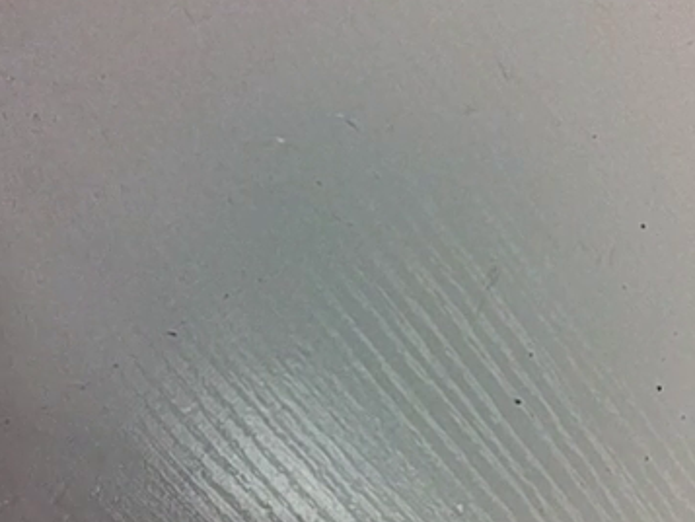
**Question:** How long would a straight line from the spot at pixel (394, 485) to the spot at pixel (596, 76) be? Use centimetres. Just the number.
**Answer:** 12.0

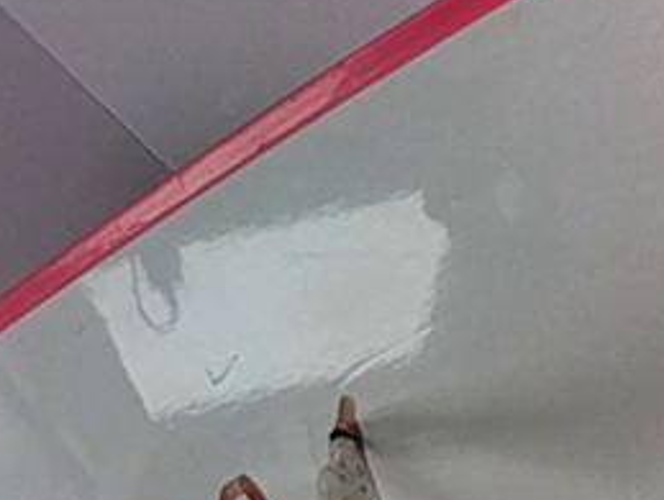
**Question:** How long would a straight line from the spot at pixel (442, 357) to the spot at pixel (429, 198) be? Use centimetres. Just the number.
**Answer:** 2.6

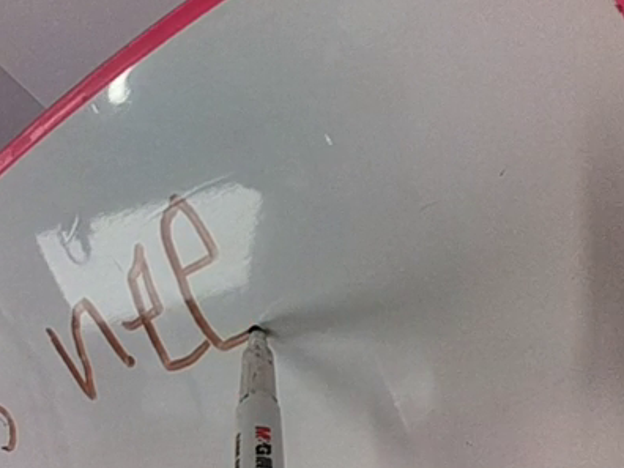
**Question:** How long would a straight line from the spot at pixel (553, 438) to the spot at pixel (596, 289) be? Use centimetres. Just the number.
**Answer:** 5.0

